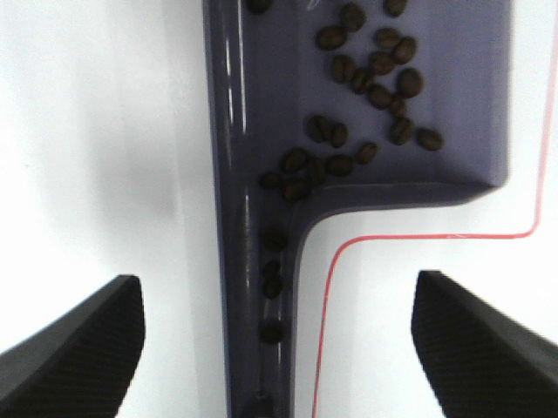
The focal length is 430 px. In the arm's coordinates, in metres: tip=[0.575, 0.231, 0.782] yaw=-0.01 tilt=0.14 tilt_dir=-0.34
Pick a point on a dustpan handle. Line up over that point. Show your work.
Dustpan handle: pixel (248, 348)
Going straight down, the gripper lands at: (257, 217)
Offset right in the picture ≈ -0.004 m
Offset up in the picture ≈ -0.062 m
Picture right, in the arm's axes = (cos(yaw), sin(yaw)) = (cos(-0.01), sin(-0.01)) = (1.000, -0.010)
Picture up, in the arm's axes = (-sin(yaw), cos(yaw)) = (0.010, 1.000)
Move = offset right × picture right + offset up × picture up = -0.004 × (1.000, -0.010) + (-0.062) × (0.010, 1.000) = (-0.005, -0.062) m
Goal = tip + move = (0.575, 0.231) + (-0.005, -0.062) = (0.570, 0.169) m
Distance to move = √((-0.005)² + (-0.062)²) = 0.062 m
Lined up already (within 0.02 m)? 0.062 ≥ 0.02, so no
